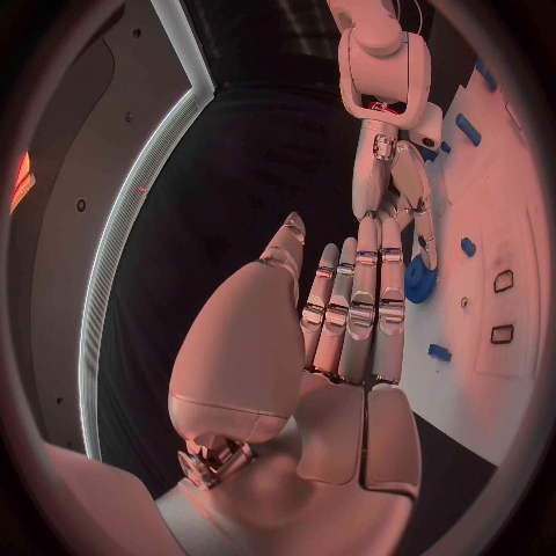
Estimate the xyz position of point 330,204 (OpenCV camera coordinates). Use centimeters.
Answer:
(22.8, -27.1, 67.1)

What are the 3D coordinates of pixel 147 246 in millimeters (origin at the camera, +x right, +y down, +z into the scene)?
(-853, -166, 788)

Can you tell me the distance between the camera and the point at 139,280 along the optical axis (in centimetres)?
74.5

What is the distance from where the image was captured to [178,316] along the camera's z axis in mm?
656

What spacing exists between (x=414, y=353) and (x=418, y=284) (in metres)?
0.086

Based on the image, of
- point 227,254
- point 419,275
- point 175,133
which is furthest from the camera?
point 175,133

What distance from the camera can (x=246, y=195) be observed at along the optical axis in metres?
0.741

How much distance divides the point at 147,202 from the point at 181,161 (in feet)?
1.171

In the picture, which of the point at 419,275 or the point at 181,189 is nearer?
the point at 419,275

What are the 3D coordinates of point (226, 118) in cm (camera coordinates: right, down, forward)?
(-42.0, -99.1, 93.8)

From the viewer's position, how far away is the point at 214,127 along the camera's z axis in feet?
3.055

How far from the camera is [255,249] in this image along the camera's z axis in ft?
2.203

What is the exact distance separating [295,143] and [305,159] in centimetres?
12.8

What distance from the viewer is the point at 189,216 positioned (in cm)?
77.1

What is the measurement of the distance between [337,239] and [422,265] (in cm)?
46.6

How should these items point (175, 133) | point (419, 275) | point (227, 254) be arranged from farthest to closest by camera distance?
point (175, 133) → point (227, 254) → point (419, 275)

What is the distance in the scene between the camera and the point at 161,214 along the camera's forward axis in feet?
2.693

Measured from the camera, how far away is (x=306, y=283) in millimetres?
616

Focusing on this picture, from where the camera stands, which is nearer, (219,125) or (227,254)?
(227,254)

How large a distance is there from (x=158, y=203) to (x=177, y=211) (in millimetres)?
261

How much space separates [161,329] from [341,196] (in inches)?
40.70

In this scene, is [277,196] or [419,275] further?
[277,196]

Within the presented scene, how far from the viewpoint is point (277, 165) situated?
75.7 cm
